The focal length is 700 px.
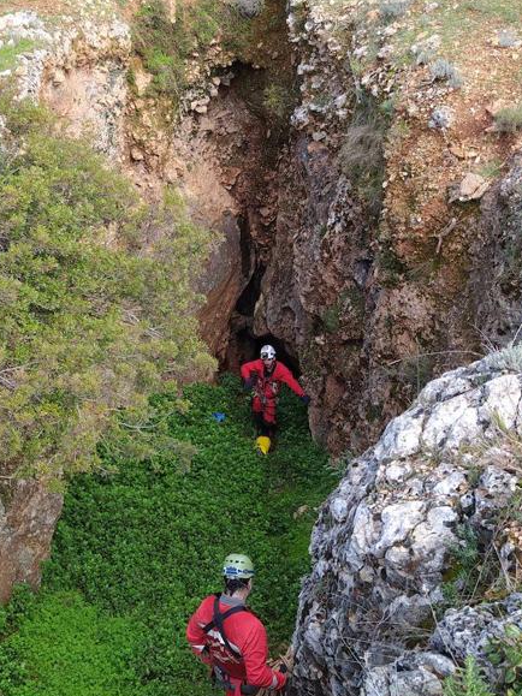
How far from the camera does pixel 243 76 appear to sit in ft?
42.3

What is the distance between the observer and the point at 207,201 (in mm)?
13224

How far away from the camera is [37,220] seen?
662 centimetres

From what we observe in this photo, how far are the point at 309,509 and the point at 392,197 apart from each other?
4.27m

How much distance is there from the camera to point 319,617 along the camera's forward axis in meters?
4.72

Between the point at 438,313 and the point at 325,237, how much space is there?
8.49 feet

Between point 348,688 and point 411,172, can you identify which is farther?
point 411,172

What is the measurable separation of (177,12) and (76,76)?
2.52 m

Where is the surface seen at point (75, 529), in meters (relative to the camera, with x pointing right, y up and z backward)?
(-2.39, -2.33, -8.86)

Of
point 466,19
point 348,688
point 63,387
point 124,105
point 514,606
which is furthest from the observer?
point 124,105

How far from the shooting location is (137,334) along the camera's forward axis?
709 cm

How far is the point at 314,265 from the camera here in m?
10.8

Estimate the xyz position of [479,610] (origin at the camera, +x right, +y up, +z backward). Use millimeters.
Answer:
(1015, -1224, -3355)

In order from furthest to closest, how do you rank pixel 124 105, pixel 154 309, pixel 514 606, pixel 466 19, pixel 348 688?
pixel 124 105 > pixel 466 19 > pixel 154 309 > pixel 348 688 > pixel 514 606

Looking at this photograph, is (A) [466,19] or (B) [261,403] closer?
(A) [466,19]

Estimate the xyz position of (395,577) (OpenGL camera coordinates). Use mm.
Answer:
(742, -1279, -3967)

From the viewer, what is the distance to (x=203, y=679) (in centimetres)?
684

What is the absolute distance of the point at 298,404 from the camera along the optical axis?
1226 centimetres

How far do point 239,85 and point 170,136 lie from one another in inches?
72.6

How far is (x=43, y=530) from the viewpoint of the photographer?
27.2 feet

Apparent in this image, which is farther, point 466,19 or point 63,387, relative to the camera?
point 466,19

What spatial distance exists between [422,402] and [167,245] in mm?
3741

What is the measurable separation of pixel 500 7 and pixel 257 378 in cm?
628
